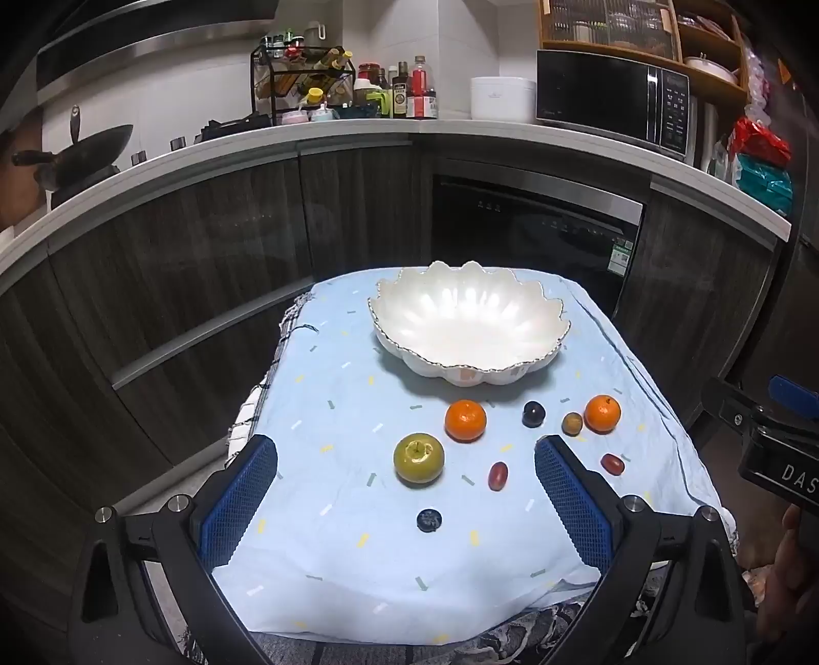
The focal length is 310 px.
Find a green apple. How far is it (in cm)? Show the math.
Pixel: (418, 458)
Opposite edges: (393, 459), (444, 459)
Size in the image = 444 - 393 = 51 px
Actual size ~ 4.7 cm
Depth = focal length * actual size / size in the image = 310 * 4.7 / 51 = 28.6 cm
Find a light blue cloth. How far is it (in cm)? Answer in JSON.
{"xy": [359, 563], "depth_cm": 22.1}
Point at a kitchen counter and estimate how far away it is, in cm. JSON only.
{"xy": [359, 134], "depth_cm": 63.3}
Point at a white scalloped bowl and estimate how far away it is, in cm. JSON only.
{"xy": [469, 323], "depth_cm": 49.5}
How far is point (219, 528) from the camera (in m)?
0.06
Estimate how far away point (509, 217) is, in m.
0.71
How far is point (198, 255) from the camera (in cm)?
52.1
